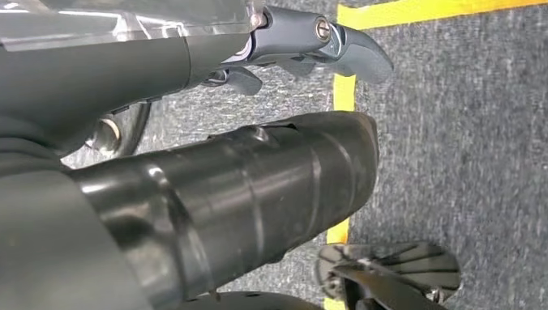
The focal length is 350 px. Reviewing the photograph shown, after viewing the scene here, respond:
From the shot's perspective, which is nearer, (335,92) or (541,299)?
(541,299)

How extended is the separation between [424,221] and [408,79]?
247 millimetres

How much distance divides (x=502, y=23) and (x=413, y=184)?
11.54 inches

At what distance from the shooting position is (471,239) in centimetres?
53.5

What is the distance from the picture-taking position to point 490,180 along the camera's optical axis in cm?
52.2

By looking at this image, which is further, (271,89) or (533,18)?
(271,89)

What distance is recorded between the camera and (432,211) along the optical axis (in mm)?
569

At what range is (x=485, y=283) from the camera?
1.713ft

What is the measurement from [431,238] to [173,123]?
0.663 m

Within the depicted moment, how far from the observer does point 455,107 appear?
554 millimetres

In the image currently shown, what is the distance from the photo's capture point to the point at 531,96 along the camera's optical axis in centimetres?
49.6

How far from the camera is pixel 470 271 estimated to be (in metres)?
0.534

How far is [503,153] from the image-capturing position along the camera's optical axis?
0.514 metres

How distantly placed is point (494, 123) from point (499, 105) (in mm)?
29

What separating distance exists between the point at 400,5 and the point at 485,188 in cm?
35.1

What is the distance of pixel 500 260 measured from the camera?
1.678 feet

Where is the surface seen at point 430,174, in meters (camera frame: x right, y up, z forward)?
(0.266, -0.033, 0.571)

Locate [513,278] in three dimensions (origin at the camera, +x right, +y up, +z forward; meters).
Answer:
(0.367, -0.189, 0.501)

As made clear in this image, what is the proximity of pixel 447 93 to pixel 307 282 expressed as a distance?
0.445 meters

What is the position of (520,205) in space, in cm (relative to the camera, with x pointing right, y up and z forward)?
(37.6, -7.8, 49.9)
